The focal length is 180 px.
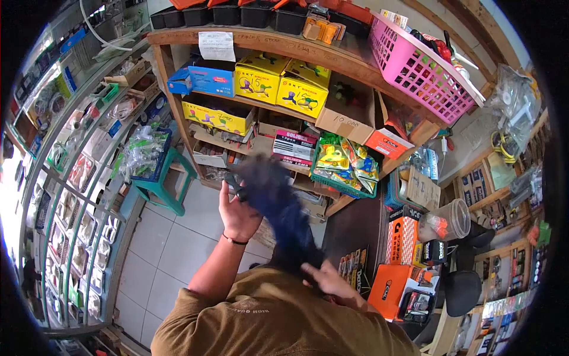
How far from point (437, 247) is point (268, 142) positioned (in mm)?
832

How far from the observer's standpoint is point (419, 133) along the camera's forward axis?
0.458m

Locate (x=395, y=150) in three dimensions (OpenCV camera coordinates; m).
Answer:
(0.422, -0.110, 0.550)

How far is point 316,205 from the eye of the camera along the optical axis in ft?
4.110

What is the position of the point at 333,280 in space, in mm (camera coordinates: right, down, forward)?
(111, 196, 308)

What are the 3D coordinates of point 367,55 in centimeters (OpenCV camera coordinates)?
(26.8, -37.3, 39.8)

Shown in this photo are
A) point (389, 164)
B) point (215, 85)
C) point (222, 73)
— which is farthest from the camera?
point (389, 164)

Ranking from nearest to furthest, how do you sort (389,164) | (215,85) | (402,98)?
(402,98) < (215,85) < (389,164)

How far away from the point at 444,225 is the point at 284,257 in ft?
2.275

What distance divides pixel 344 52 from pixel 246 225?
18.24 inches

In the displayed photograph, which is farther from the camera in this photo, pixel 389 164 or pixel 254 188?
pixel 389 164

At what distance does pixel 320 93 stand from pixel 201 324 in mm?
609

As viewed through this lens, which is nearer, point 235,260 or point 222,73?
point 235,260

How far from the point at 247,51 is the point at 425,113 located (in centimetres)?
60.5

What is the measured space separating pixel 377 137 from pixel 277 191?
43.0cm

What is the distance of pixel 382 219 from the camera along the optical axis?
0.675 metres

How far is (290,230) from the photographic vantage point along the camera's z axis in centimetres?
32.4

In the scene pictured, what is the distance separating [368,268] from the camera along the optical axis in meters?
0.625

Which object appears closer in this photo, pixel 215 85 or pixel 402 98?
pixel 402 98

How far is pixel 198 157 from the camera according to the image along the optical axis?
96.6 centimetres

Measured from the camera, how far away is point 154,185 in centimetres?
92.4

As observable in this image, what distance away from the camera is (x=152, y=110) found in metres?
1.103

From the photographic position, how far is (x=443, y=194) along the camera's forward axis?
1058 millimetres
